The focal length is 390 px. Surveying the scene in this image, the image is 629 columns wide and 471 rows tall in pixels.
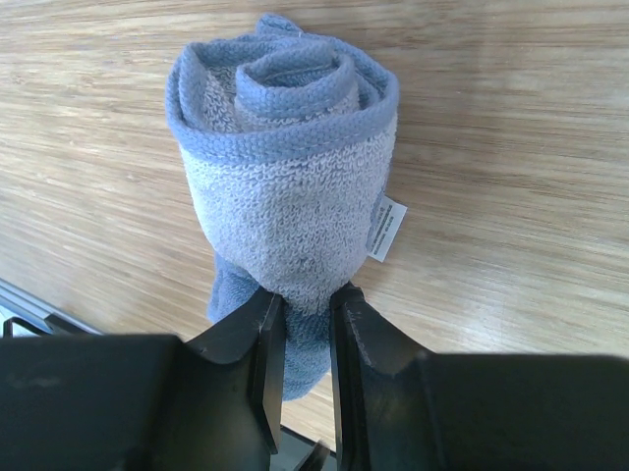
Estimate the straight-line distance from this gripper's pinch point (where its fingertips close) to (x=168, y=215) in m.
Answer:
0.110

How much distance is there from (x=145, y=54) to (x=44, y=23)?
67 mm

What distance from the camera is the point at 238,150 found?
0.082 m

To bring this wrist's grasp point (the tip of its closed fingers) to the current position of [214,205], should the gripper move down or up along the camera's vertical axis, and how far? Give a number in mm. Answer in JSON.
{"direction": "up", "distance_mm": 25}

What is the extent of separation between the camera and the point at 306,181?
8.7cm

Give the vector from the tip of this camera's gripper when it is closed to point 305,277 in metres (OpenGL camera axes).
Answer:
(0.000, 0.006, 0.041)

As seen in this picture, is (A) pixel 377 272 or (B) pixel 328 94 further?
(A) pixel 377 272

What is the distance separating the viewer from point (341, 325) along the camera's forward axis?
106mm

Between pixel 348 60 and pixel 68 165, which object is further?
pixel 68 165

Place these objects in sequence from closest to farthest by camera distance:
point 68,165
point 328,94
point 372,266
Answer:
point 328,94
point 372,266
point 68,165

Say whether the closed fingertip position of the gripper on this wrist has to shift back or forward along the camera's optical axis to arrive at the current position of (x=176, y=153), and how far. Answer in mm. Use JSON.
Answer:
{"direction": "forward", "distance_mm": 36}

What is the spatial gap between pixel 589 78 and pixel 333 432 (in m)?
0.249

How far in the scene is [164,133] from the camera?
18.2 cm

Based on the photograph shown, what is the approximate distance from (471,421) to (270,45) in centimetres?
9.7

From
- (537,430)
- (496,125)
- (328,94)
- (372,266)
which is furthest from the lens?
(372,266)

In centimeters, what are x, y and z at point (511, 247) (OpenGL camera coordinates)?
(6.5, -0.4, -12.6)

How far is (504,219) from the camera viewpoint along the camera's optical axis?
0.401 ft

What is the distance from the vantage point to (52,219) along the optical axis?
305mm

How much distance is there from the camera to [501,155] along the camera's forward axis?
0.112m

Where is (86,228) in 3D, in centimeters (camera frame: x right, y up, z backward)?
(-16.9, 0.5, -28.2)

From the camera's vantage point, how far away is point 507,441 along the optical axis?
0.097 ft

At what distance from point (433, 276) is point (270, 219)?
3.20 inches

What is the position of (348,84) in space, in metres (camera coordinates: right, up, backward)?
(0.007, 0.035, -0.088)

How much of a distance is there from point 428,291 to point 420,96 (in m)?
0.077

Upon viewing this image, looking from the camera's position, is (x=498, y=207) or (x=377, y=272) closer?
(x=498, y=207)

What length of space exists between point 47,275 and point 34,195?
127 millimetres

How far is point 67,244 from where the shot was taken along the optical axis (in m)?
0.319
